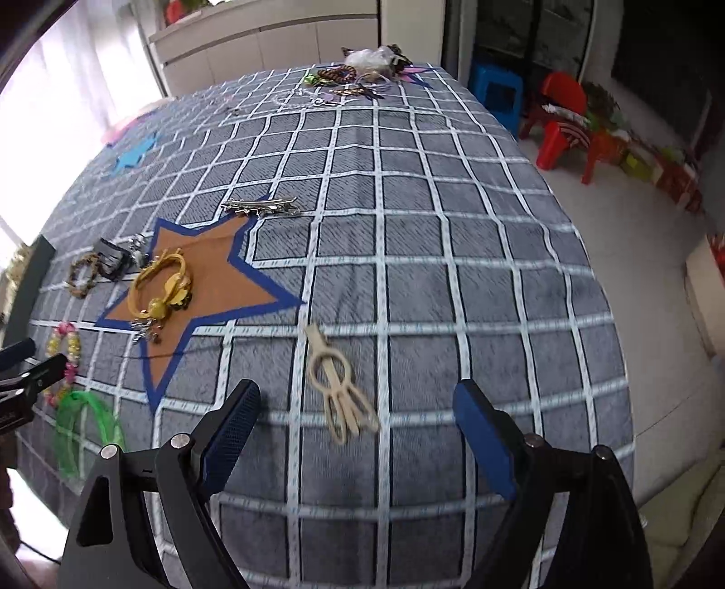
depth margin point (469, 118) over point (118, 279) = 9.2 centimetres
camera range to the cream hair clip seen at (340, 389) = 12.0 centimetres
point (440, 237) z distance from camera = 15.9 centimetres
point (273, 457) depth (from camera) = 10.8 centimetres
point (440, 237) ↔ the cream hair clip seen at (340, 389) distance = 10.6 centimetres
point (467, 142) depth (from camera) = 21.9 centimetres
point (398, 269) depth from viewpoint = 14.8 centimetres
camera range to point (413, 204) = 17.5 centimetres
